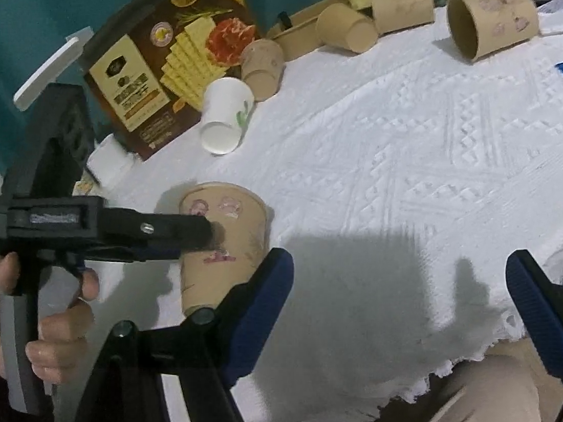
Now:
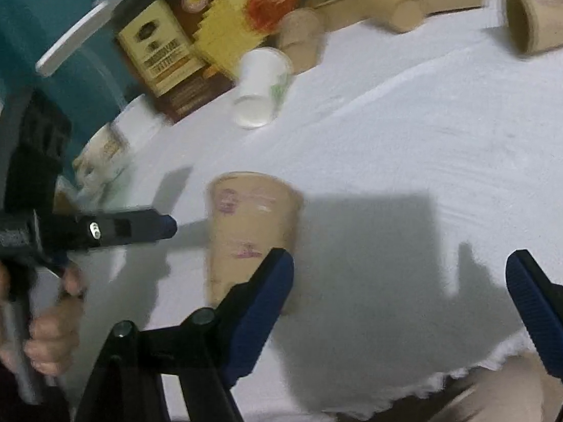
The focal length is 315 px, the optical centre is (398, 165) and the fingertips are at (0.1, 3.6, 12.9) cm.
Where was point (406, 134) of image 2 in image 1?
[365, 143]
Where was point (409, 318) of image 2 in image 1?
[388, 315]
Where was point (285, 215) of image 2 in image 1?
[254, 222]
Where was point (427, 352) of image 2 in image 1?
[410, 347]
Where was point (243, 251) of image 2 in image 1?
[216, 255]
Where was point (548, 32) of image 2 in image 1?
[495, 35]
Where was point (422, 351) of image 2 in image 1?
[405, 346]
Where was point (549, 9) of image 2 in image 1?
[495, 13]
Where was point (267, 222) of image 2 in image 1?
[235, 228]
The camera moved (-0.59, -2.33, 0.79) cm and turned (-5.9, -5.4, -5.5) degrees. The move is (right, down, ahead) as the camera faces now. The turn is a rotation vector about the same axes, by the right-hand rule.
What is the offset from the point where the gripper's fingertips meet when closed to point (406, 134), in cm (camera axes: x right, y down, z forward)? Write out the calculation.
In image 1: (365, 143)
Lens distortion: small
Corrected for the turn = (365, 143) rotated by (5.9, 5.4, 5.5) degrees = (398, 109)
Parallax in y = 109 - 134 = -25 px
Pixels from centre = 109 - 165 = -56 px
Depth = (focal length * move down - pixels from centre * move ahead) / parallax = (315 * (-2.33) - (-56) * 0.79) / (-25) = (-733.95 - (-44.24)) / (-25) = -689.71 / (-25) = 27.6 cm
Right of the camera = (x - centre x) * depth / focal length = (406 - 398) * 27.6 / 315 = 0.7 cm
Down from the camera = (y - centre y) * depth / focal length = (134 - 165) * 27.6 / 315 = -2.7 cm
Offset = (right, down, depth) - fingertips = (0.7, -2.7, 27.6) - (0.1, 3.6, 12.9) = (0.6, -6.3, 14.7) cm
Between the fingers? no
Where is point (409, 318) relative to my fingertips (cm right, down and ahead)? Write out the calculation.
In image 1: (388, 315)
Lens distortion: too large to triangulate
Depth: about 16.8 cm
Right of the camera: about 0.7 cm
Down from the camera: about 8.9 cm
Offset = (right, down, depth) - fingertips = (0.7, 8.9, 16.8) - (0.1, 3.6, 12.9) = (0.6, 5.3, 3.9) cm
Between the fingers? no
